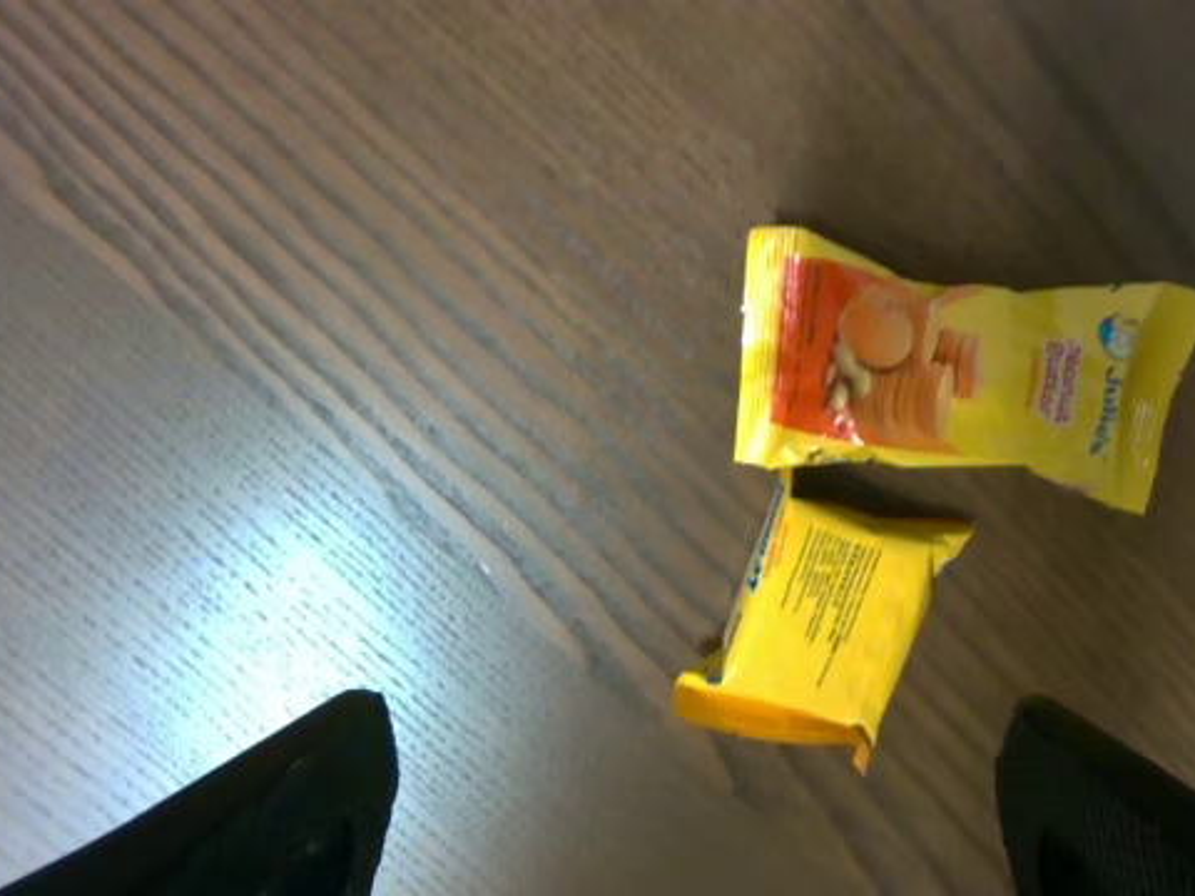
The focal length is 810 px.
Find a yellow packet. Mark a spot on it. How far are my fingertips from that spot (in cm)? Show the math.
Where the fingertips would meet: pixel (681, 735), depth ~ 9.5 cm
Yellow packet: pixel (909, 374), depth ~ 21.2 cm
Ahead = object depth - fingertip depth = 21.2 - 9.5 = 11.7 cm
Right of the fingertips ~ 5.9 cm
Down from the fingertips ~ -5.3 cm
Straight-line distance = sqrt(ahead**2 + right**2 + down**2) = sqrt(11.7**2 + 5.9**2 + (-5.3)**2) = 14.1 cm
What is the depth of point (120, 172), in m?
0.22
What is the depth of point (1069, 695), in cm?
25.8
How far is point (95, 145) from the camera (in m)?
0.22
